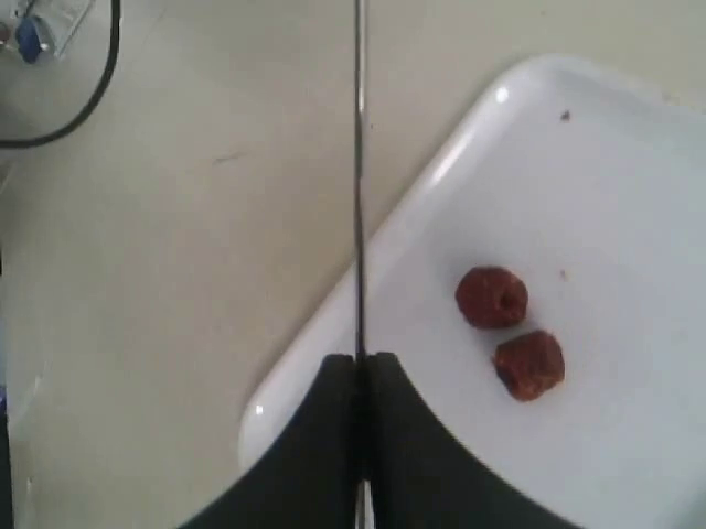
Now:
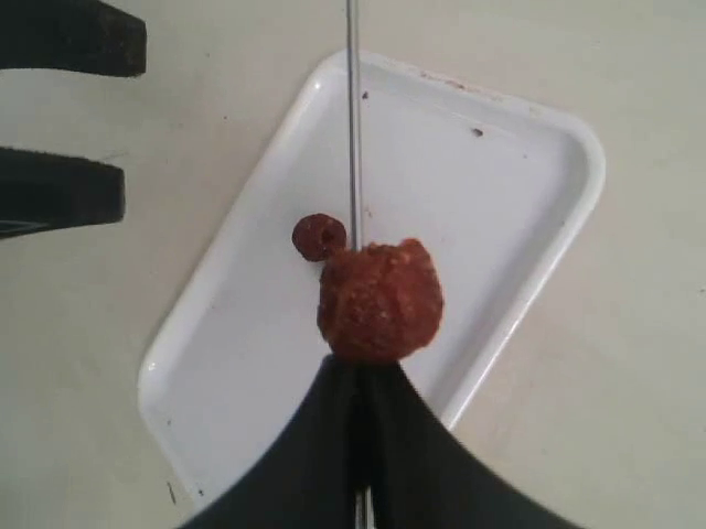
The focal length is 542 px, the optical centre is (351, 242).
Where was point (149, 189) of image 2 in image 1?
[276, 199]
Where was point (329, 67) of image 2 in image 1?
[519, 75]
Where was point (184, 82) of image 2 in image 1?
[327, 83]
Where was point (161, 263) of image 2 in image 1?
[281, 287]
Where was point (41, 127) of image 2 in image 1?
[171, 119]
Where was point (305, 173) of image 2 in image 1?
[472, 207]
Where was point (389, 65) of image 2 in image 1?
[612, 80]
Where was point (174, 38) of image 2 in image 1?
[321, 34]
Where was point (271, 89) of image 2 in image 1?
[434, 99]
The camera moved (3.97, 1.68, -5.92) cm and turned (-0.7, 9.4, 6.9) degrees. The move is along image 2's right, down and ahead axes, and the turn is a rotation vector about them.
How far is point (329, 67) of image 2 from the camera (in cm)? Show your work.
Match in image 1: (519, 75)
Lens distortion: small
With the camera's turn undone = (519, 75) rotated by (0.7, -9.4, -6.9) degrees = (405, 60)
Parallax in x = 405 − 329 = 76 px
Pixels from centre = 405 − 351 = 54 px
Depth = (focal length × move right − pixels from centre × move ahead) / parallax = (542 × 3.97 − 54 × (-5.92)) / 76 = (2151.74 − (-319.68)) / 76 = 2471.42 / 76 = 32.5 cm
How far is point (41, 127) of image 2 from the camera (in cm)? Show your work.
Match in image 1: (171, 119)
Lens distortion: small
With the camera's turn undone = (171, 119) rotated by (0.7, -9.4, -6.9) degrees = (50, 132)
Parallax in x = 50 − 41 = 9 px, too small to triangulate
Depth by eye ≈ 57.7 cm
